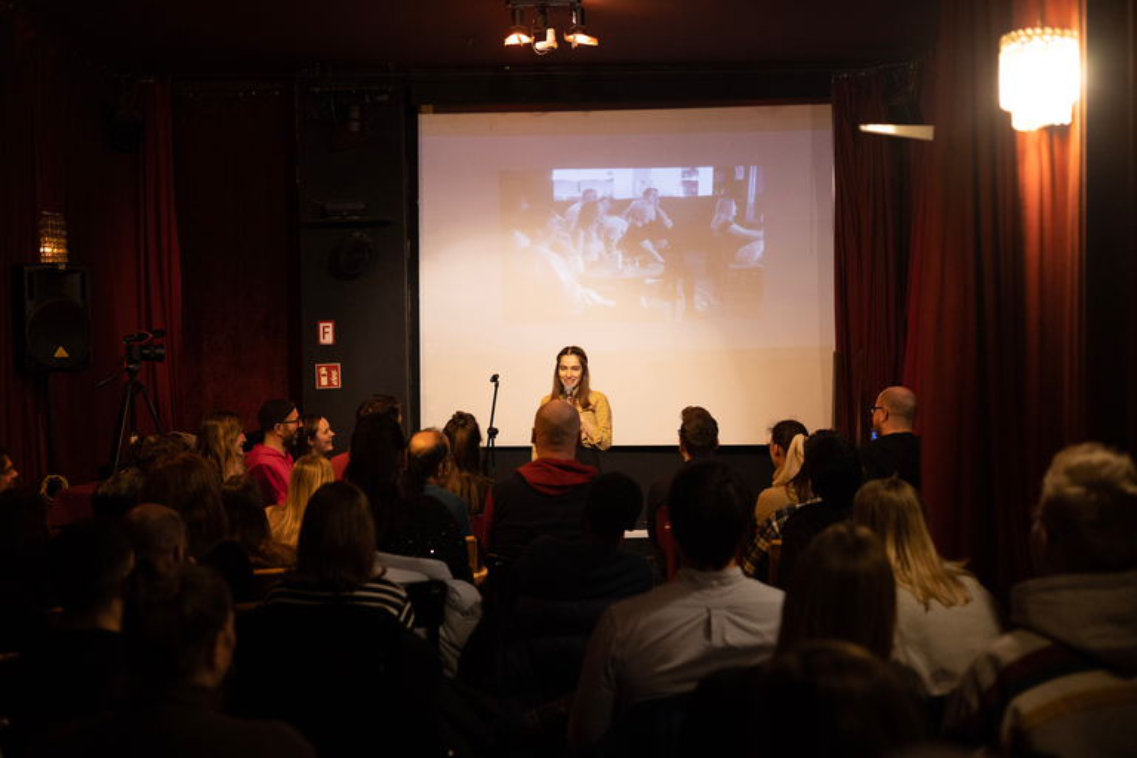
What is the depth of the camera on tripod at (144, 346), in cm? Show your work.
Opposite edges: (124, 347), (165, 347)
Physical span ≈ 25.5 cm
Apparent span = 165 − 124 = 41 px
Focal length ≈ 940 px
Distance = focal length × physical span / apparent span = 940 × 25.5 / 41 = 584.6 cm
